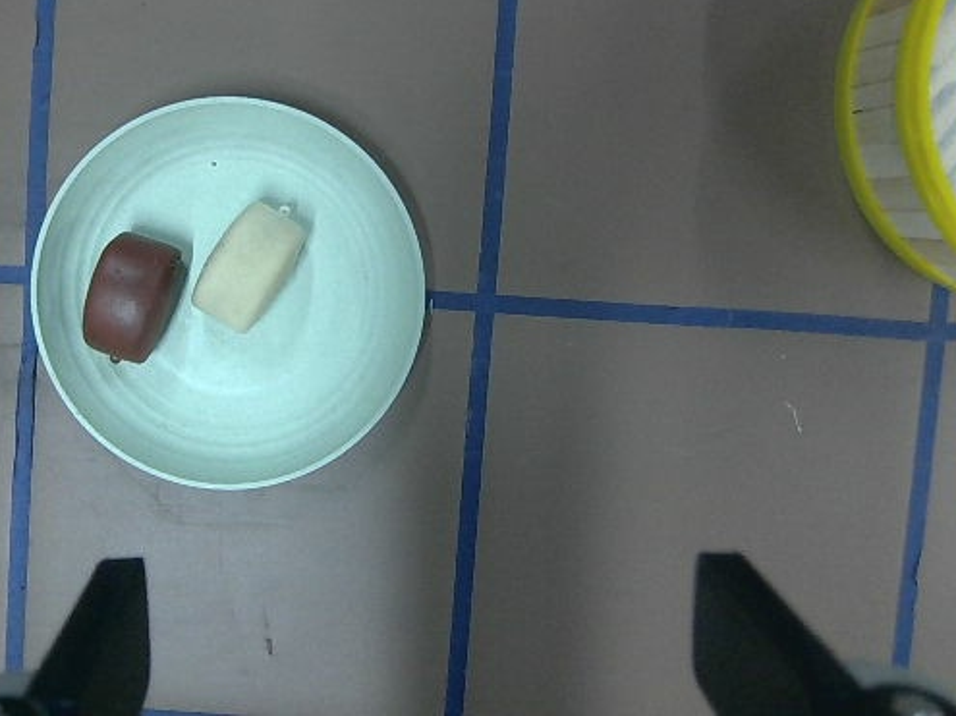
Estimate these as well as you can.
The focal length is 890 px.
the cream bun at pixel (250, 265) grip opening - 0.04 metres
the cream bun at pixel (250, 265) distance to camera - 0.45 metres
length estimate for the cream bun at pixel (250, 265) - 0.07 metres
